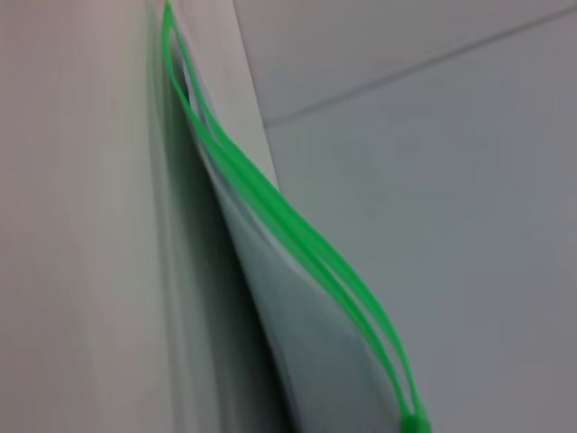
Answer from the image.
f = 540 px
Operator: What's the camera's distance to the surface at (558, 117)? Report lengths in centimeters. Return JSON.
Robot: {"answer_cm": 52.7}
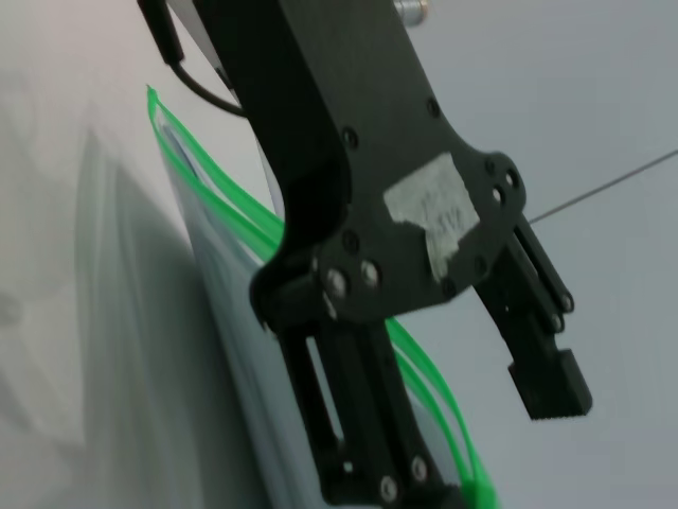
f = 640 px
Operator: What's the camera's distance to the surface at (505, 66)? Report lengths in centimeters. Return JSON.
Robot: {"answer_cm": 62.7}
